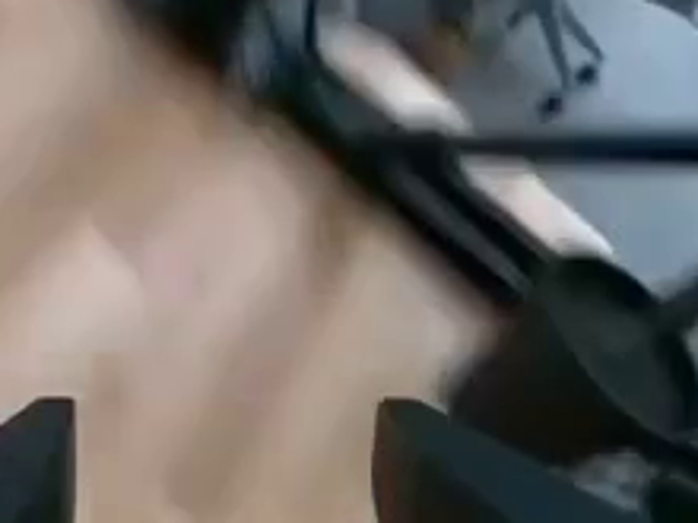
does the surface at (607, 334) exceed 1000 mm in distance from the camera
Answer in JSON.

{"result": false}

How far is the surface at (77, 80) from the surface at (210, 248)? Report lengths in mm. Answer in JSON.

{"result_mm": 129}

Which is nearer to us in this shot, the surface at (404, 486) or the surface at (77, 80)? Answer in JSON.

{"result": "surface at (404, 486)"}

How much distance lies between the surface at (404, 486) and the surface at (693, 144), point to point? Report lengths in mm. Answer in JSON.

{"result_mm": 580}

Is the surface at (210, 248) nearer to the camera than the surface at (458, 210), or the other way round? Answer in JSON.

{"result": "surface at (210, 248)"}

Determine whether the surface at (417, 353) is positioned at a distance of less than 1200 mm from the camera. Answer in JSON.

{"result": true}

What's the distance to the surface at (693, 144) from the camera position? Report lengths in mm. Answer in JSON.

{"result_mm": 638}

